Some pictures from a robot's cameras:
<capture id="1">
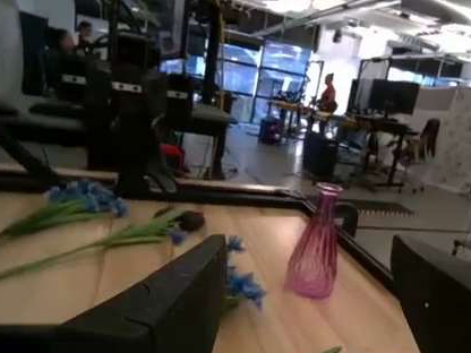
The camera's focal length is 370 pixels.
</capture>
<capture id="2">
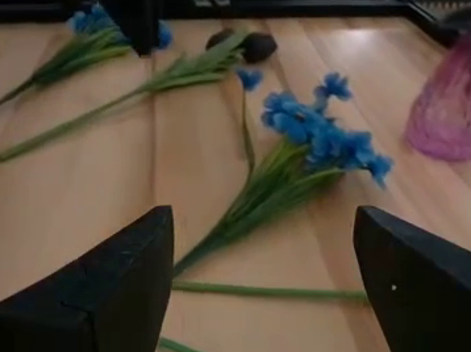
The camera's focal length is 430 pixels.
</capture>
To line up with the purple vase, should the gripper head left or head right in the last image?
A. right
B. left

A.

